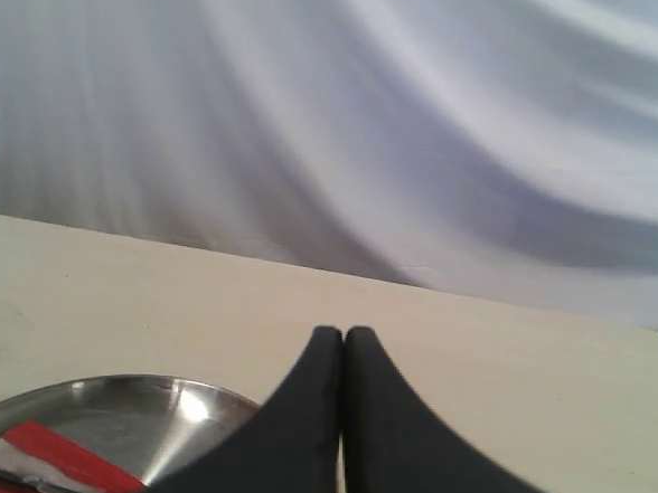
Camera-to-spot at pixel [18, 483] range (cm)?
33.6 centimetres

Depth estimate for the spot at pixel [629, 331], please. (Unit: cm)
71.0 centimetres

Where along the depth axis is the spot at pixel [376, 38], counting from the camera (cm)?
101.1 centimetres

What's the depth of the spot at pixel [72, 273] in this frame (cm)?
60.3 centimetres

